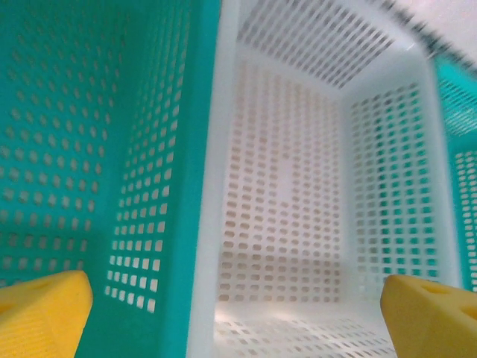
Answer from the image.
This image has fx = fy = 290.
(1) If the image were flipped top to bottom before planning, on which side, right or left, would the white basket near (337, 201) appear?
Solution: Right.
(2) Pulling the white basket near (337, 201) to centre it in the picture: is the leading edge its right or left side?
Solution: Left.
